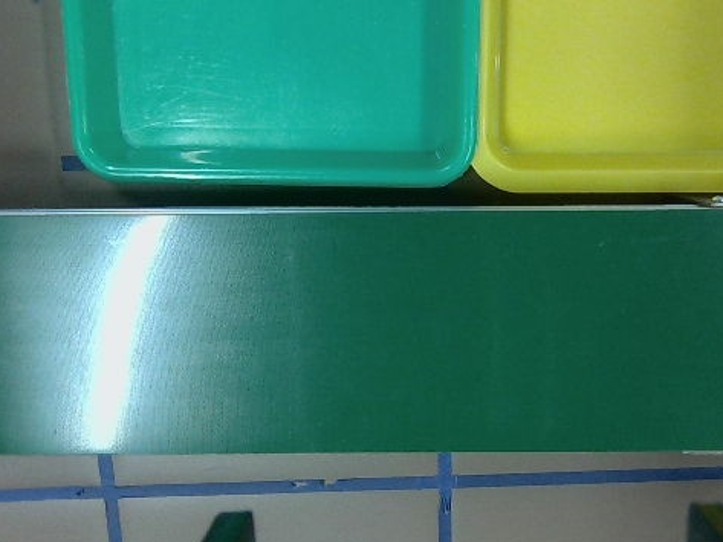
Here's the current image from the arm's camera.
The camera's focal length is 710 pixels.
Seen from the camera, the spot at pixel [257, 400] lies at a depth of 438 mm.
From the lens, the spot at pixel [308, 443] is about 441 mm away.
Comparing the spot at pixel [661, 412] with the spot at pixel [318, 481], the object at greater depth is the spot at pixel [318, 481].
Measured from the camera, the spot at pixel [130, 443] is 450 mm away.
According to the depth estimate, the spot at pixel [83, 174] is 486 mm from the camera.
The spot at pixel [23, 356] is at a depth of 444 mm.
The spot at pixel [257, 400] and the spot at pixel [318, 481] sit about 114 mm from each other.
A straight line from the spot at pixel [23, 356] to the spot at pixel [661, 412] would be 387 mm long.
